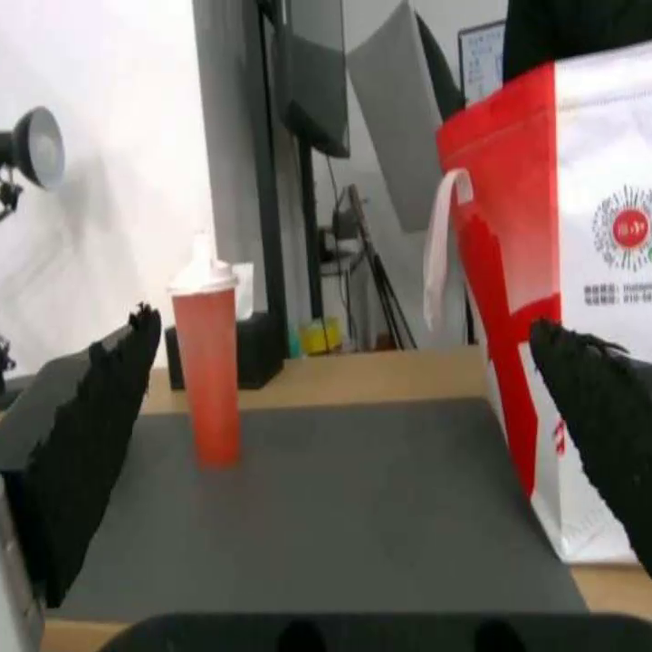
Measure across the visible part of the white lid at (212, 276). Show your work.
Real span ≈ 6.3 cm
Opposite edges: (189, 264), (232, 287)
Span in the image = sqrt((232 - 189)^2 + (287 - 264)^2) = 49 px
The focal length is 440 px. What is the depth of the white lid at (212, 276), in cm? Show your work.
Depth = focal length * real span / span in the image = 440 * 6.3 / 49 = 56.6 cm
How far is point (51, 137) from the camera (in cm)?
92.7
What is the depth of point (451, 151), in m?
0.43
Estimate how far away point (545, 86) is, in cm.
32.9
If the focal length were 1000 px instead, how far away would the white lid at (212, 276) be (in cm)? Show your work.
Depth = focal length * real span / span in the image = 1000 * 6.3 / 49 = 128.6 cm
